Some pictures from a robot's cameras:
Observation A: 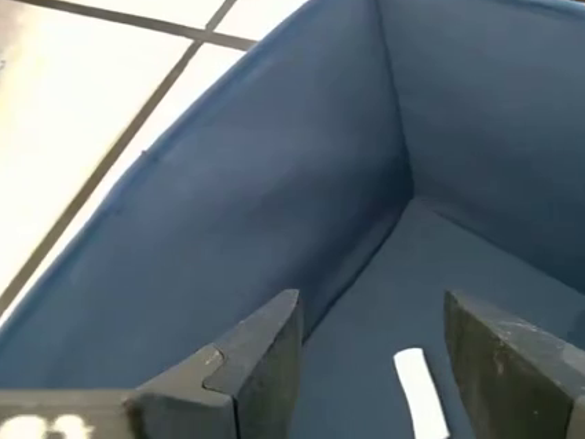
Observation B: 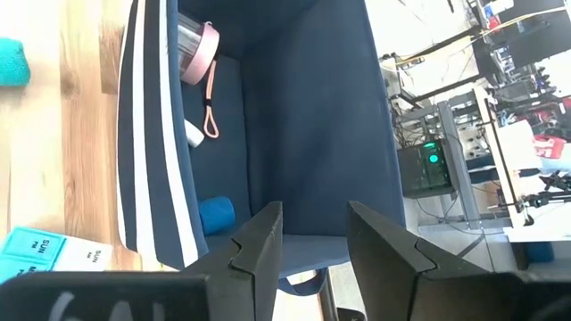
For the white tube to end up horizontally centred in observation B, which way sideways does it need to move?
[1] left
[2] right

2

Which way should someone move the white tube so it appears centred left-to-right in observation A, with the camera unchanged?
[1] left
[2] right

1

